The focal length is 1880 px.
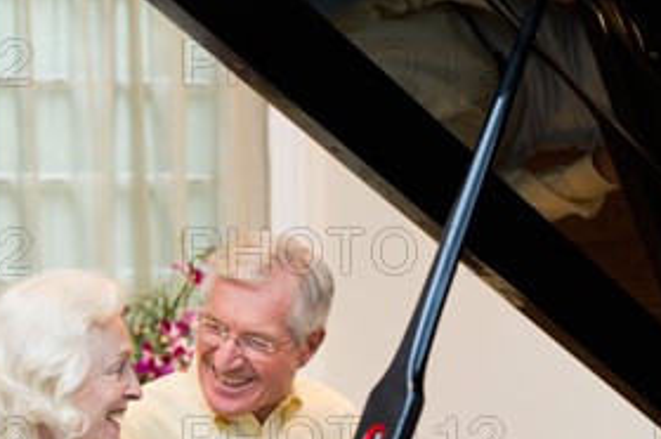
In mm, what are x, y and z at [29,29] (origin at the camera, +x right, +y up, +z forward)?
(-706, 445, 4482)

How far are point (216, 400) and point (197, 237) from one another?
6.44 feet

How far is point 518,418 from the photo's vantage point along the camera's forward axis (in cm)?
445

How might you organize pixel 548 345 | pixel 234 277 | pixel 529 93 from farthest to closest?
pixel 548 345, pixel 234 277, pixel 529 93

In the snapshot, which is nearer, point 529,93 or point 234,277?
point 529,93

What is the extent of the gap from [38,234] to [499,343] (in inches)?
44.4

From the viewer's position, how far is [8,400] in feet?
7.50

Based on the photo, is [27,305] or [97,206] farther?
[97,206]

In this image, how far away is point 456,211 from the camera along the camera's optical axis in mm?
1905

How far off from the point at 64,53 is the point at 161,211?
0.45m

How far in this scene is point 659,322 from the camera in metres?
2.55

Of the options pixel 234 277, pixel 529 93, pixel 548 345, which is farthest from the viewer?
pixel 548 345

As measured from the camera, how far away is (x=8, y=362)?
7.59 ft

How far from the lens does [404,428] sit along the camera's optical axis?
1.74 metres

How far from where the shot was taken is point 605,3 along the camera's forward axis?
6.37ft

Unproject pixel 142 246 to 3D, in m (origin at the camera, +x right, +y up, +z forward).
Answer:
(-0.46, -0.07, 4.62)

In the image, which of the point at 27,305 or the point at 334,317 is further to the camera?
the point at 334,317

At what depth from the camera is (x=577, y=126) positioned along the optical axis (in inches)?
87.7

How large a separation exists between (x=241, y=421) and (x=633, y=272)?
0.69 metres

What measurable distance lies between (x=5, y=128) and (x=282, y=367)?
1.88 metres

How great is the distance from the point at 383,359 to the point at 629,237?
7.98 feet

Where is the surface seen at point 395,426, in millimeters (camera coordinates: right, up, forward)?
(60, -192, 1742)

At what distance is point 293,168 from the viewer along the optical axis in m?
4.94
